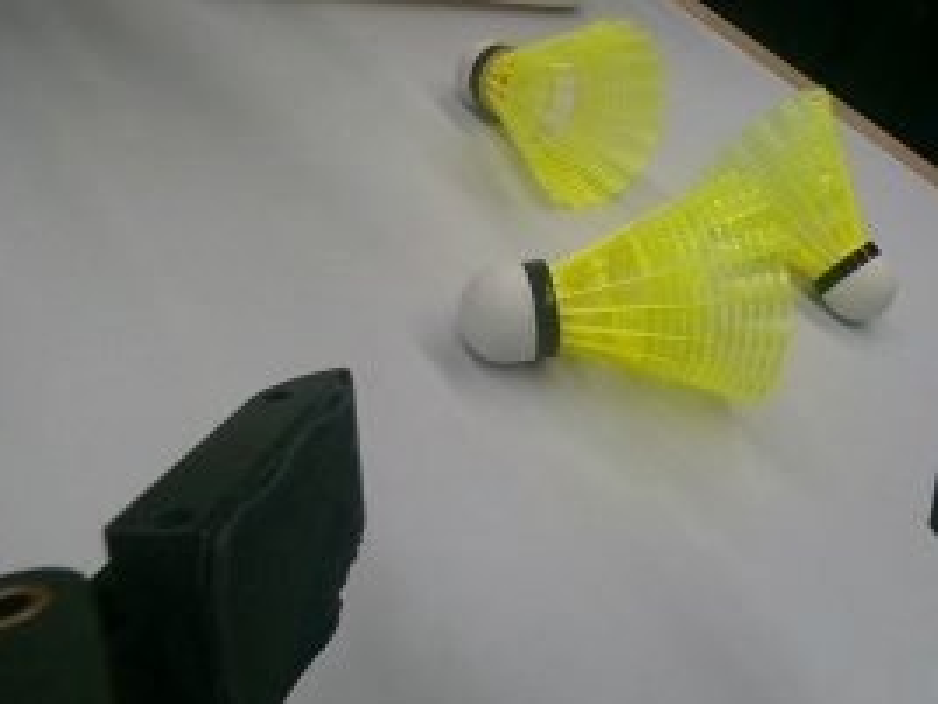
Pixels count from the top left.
The width across the shuttlecock seen at (568, 89) works out to 6 centimetres.
From the viewpoint of this photo, the shuttlecock seen at (568, 89) is 28 centimetres away.
